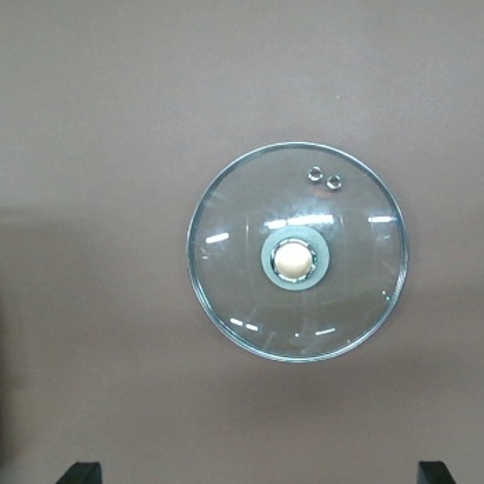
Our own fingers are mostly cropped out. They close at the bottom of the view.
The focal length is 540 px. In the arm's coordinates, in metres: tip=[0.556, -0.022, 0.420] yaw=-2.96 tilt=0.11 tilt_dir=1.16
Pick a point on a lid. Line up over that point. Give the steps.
Lid: pixel (298, 251)
Spot straight below the gripper: (307, 266)
Gap right in the image ~ -0.009 m
Gap up in the image ~ 0.016 m
Image right, in the arm's axes = (cos(yaw), sin(yaw)) = (cos(-2.96), sin(-2.96)) = (-0.984, -0.181)
Image up, in the arm's axes = (-sin(yaw), cos(yaw)) = (0.181, -0.984)
Move = gap right * image right + gap up * image up = -0.009 * (-0.984, -0.181) + 0.016 * (0.181, -0.984) = (0.012, -0.014) m
Target = tip + move = (0.556, -0.022) + (0.012, -0.014) = (0.568, -0.036) m
Distance to move = sqrt(0.012**2 + (-0.014)**2) = 0.018 m
Lined up before the move (within 0.02 m)? 0.018 < 0.02, so yes
